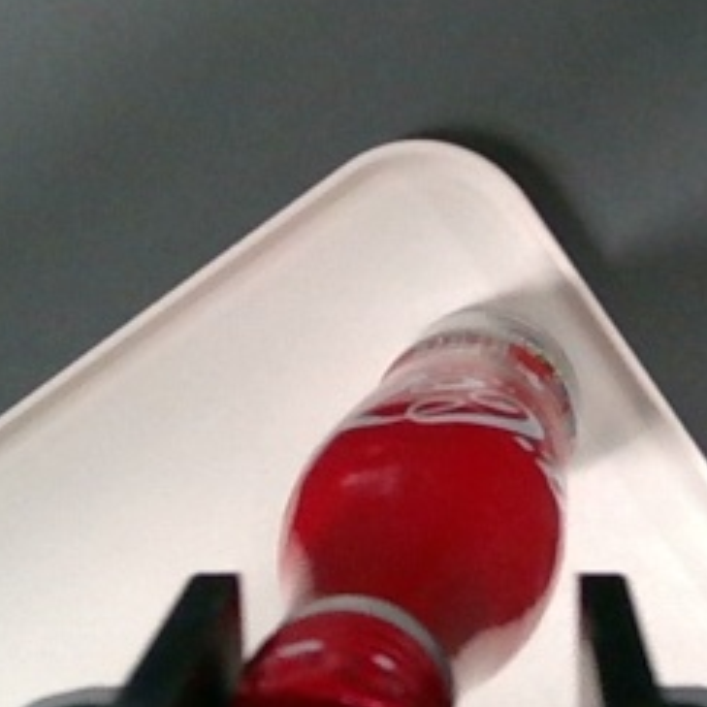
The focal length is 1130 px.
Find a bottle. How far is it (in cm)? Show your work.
Location: (423, 528)
Edges: (283, 539), (512, 653)
Apparent span = sqrt((512 - 283)**2 + (653 - 539)**2) = 256 px
True span ~ 3.9 cm
Distance = focal length * true span / apparent span = 1130 * 3.9 / 256 = 17.2 cm
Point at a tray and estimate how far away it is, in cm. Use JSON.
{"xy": [16, 577], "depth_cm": 33.1}
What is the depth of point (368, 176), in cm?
30.3
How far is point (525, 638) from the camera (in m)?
0.174
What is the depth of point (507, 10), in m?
0.295
